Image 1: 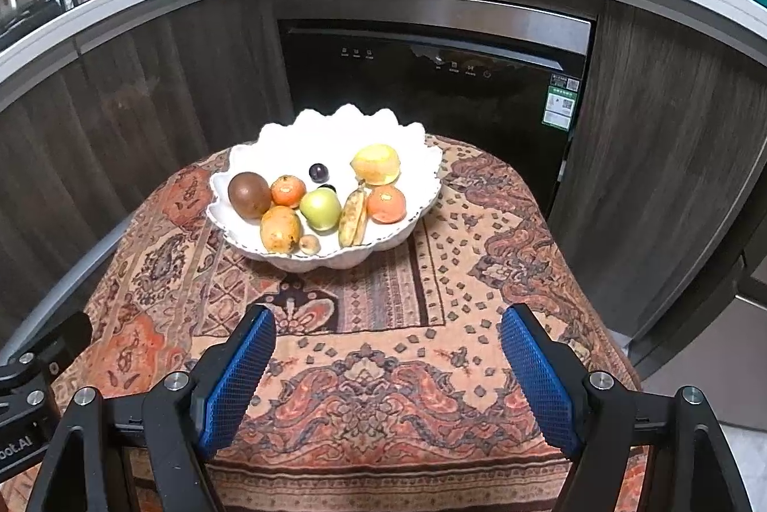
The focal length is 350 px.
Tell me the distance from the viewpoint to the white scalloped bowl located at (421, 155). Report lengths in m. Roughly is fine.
0.44 meters
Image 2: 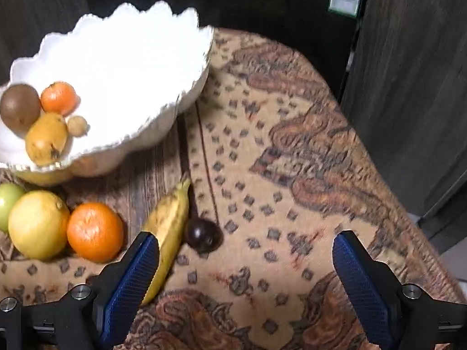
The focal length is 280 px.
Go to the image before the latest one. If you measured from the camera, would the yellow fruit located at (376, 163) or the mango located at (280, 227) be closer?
the mango
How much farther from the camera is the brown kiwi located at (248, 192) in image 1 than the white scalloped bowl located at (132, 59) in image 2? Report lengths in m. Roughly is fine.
0.06 meters
